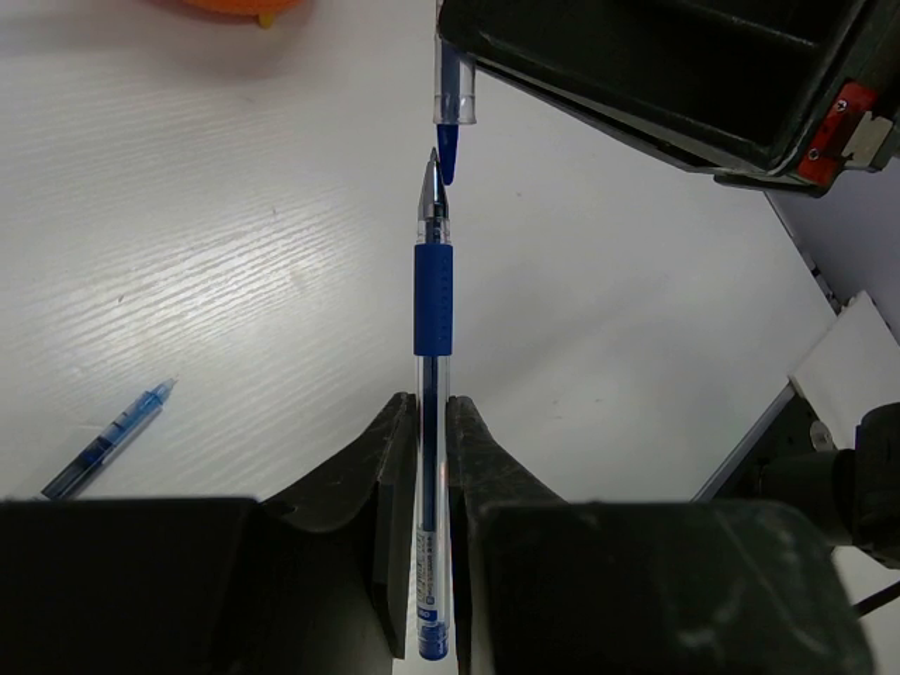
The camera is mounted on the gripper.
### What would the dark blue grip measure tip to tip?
Around 3 cm

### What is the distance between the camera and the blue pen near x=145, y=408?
Around 23 cm

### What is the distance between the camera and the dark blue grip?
Around 14 cm

